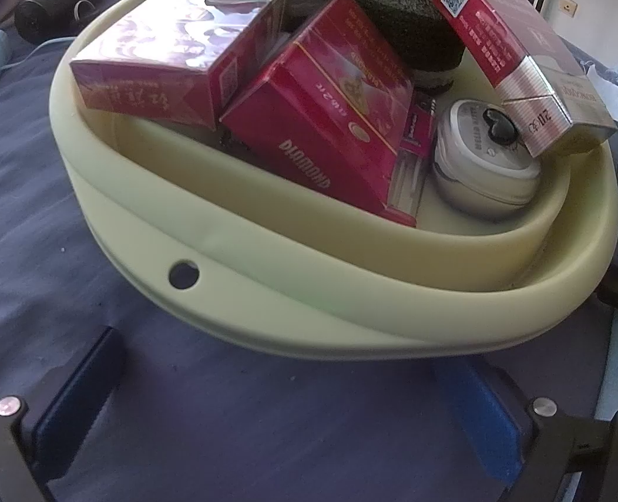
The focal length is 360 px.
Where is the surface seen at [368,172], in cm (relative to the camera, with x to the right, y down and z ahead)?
(1.6, -2.1, 9.7)

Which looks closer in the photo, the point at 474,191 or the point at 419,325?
the point at 419,325

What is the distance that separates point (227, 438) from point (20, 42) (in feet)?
1.006

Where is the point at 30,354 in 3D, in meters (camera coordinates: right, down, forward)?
(-0.090, 0.037, 0.090)

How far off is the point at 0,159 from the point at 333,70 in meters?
0.159

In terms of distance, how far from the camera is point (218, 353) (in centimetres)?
10.3

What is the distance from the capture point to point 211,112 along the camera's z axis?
0.260 feet

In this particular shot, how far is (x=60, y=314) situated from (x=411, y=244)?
0.359 feet

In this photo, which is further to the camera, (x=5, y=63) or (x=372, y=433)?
(x=5, y=63)

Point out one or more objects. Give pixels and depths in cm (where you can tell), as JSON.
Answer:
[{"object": "big pale green basin", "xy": [339, 310]}, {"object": "white round tin", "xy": [486, 169], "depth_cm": 9.8}, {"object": "red Diamond carton", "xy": [327, 123], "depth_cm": 8.9}]

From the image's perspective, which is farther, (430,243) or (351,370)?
(351,370)

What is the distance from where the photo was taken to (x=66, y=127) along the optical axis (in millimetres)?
77

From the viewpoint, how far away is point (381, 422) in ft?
0.320

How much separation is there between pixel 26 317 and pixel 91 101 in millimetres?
76

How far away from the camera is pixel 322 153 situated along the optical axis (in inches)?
3.57

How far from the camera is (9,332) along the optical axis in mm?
90

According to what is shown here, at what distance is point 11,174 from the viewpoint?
11.9 centimetres

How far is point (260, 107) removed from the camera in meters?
0.082
